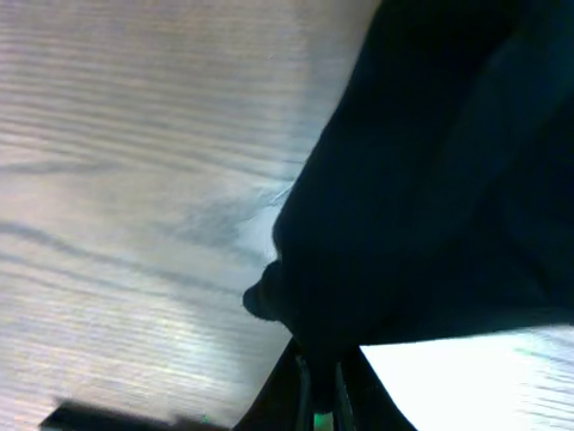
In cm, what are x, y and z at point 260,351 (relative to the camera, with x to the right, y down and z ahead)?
(-1.8, 9.2, 26.4)

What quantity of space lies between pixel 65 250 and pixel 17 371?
0.13 m

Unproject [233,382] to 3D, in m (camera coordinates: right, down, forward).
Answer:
(-0.037, 0.118, 0.279)

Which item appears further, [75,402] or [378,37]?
[75,402]

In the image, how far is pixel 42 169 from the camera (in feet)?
0.88

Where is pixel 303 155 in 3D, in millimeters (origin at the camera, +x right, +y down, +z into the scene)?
(9, -33, 216)

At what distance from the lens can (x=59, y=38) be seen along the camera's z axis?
23.6cm

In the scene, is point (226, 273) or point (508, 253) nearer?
point (508, 253)

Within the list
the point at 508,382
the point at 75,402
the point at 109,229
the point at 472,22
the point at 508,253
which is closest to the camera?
the point at 472,22

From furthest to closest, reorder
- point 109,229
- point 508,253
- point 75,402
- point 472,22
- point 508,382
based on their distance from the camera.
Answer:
1. point 75,402
2. point 109,229
3. point 508,382
4. point 508,253
5. point 472,22

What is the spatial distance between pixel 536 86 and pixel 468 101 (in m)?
0.03

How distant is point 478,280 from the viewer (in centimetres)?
20.7

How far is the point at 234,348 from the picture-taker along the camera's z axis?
0.27 m

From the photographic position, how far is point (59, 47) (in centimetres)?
23.8

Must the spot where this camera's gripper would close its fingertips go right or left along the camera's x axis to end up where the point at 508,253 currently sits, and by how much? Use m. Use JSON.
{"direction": "right", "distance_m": 0.111}

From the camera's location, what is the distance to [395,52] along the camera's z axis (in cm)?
18.7

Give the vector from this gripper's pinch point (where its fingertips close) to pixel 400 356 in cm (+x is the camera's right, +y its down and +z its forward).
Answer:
(6.3, 5.4, 14.2)

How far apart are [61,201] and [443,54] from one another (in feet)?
0.83

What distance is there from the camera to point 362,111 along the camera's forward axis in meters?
0.20

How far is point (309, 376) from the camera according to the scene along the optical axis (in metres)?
0.07

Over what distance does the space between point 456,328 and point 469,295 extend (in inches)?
0.93

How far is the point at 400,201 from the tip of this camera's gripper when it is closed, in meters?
0.13

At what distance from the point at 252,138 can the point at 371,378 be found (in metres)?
0.17

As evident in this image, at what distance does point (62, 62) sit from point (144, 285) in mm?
146

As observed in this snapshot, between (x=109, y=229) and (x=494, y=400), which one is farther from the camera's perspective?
(x=109, y=229)

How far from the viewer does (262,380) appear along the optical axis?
0.27m

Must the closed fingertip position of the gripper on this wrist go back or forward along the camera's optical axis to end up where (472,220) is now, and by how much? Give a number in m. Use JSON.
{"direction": "forward", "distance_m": 0.105}
